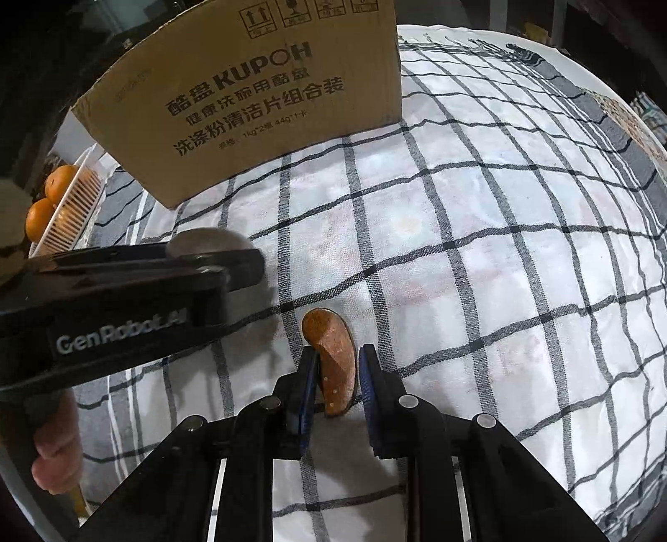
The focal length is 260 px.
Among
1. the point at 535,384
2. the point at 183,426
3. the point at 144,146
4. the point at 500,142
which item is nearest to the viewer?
the point at 183,426

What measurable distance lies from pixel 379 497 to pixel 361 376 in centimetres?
7.2

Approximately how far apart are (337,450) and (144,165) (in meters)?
0.242

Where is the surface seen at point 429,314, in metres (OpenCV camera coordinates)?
(0.051, 0.023, 0.128)

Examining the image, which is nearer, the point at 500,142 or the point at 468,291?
the point at 468,291

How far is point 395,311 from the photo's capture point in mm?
133

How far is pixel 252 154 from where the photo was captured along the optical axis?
19.0cm

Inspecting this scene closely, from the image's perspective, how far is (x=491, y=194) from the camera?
149 mm

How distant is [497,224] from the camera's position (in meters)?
0.140

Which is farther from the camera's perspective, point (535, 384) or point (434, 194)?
point (434, 194)

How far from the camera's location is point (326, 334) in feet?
0.402

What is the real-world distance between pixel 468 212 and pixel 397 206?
4.7cm

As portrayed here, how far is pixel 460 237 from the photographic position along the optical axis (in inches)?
5.60

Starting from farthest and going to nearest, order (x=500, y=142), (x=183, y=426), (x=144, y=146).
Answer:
(x=500, y=142) → (x=144, y=146) → (x=183, y=426)

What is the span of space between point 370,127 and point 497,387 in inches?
8.26

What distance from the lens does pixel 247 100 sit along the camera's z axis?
14.3 centimetres

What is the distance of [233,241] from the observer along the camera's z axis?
13.3cm

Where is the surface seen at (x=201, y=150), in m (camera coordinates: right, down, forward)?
(-0.103, -0.096, 0.168)

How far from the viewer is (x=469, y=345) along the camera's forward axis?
0.117 metres

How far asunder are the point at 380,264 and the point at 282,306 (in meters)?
0.062

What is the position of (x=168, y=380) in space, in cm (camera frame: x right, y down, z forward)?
(-11.8, 7.5, 14.3)

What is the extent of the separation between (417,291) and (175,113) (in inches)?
7.80

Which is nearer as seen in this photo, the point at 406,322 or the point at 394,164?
the point at 406,322
